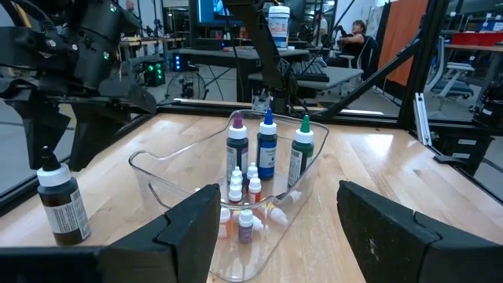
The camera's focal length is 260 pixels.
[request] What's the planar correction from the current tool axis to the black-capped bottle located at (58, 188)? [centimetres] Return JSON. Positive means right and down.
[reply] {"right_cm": -21.9, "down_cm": 8.0}
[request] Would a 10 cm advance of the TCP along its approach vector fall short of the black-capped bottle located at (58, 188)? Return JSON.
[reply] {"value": true}
